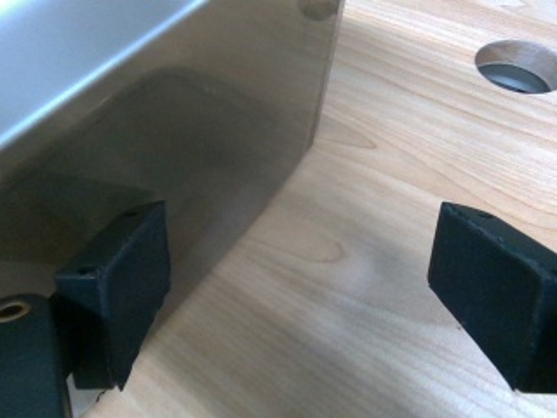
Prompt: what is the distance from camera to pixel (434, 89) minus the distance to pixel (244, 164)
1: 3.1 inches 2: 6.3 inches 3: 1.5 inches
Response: 1

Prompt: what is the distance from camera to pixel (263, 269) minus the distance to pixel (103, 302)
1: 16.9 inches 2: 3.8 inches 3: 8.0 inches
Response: 2

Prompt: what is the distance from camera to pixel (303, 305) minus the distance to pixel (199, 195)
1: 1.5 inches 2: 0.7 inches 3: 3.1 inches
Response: 1

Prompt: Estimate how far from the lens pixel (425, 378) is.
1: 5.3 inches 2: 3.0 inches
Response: 1

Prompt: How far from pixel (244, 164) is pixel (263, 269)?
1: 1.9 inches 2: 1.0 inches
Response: 1

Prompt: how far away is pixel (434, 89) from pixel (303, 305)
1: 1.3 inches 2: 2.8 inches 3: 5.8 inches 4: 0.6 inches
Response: 3

